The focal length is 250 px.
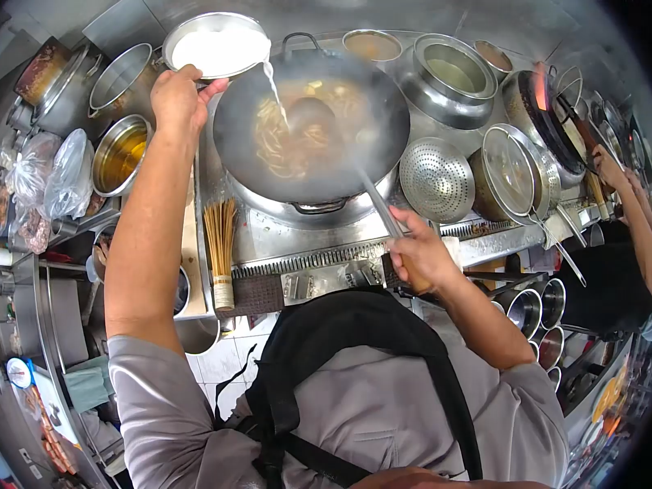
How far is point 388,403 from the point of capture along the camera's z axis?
0.193 metres

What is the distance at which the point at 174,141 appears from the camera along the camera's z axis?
226 millimetres

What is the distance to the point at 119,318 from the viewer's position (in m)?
0.183

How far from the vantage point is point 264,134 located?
22.05 inches

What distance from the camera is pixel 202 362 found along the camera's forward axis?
51.02 inches

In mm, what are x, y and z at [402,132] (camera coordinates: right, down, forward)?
(176, -249, 501)

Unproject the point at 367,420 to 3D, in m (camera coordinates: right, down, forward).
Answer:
(0.040, 0.154, 0.177)

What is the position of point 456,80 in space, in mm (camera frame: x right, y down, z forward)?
(482, -572, 653)

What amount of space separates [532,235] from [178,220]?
0.939m

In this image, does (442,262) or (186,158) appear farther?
(442,262)

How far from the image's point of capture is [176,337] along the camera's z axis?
0.243 m

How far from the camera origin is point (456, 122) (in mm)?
699

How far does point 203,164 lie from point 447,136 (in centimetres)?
80.6

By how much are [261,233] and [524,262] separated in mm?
1755

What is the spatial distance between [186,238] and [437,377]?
0.663 metres

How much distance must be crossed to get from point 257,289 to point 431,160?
58.9 cm

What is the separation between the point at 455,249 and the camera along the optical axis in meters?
0.565

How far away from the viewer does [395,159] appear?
1.562 ft

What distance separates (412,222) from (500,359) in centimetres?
25.4
